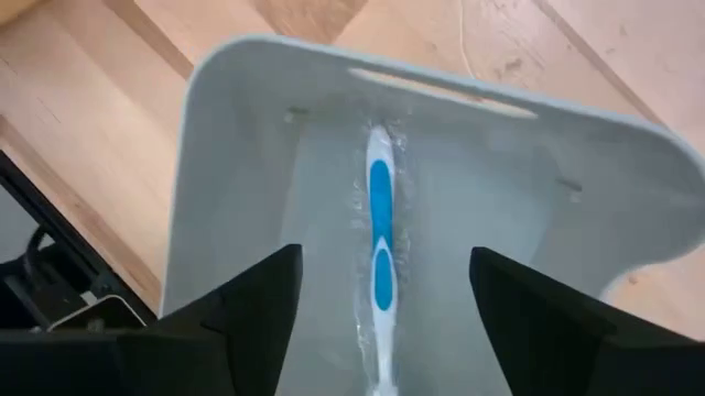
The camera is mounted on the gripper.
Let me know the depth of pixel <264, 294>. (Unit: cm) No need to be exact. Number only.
7
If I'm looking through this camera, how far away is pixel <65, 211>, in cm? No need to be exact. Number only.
23
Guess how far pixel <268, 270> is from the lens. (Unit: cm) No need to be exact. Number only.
8
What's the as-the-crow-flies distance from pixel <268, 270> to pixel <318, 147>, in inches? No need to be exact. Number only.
4
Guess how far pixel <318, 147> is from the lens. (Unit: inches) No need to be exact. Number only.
7
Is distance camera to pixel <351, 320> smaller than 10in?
Yes
